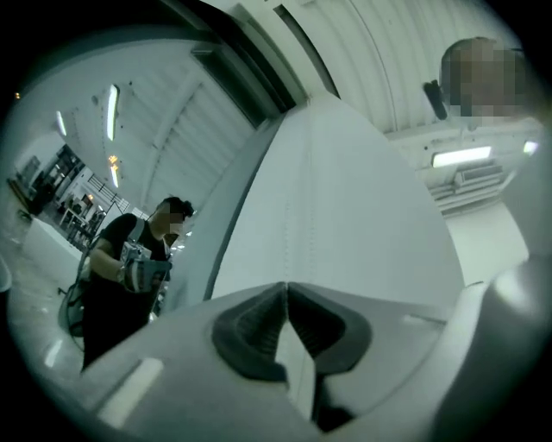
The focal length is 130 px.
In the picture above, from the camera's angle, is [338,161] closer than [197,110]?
Yes

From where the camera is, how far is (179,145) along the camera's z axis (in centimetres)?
150.7

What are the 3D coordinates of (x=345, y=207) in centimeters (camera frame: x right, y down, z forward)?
(8.8, -1.6, 16.6)

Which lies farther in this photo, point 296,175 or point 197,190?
point 197,190

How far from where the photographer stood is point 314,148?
0.958 feet

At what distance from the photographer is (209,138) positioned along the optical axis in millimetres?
1479

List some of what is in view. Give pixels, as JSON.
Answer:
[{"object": "faint beaded strand", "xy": [287, 216]}]

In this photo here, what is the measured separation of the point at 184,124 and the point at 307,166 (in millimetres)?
2036

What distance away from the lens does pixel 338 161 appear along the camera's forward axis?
0.729 feet

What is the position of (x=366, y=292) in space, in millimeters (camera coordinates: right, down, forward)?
(91, 78, 112)

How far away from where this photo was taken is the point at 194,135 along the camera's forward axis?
1.420m

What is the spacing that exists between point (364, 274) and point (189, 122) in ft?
7.109

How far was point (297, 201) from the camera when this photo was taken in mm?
223

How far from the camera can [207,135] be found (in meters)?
1.435

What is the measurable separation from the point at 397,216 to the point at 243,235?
0.827ft

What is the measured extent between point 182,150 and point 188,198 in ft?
4.142

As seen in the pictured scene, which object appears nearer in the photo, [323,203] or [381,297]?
[381,297]

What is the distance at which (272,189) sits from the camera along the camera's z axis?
0.288 m
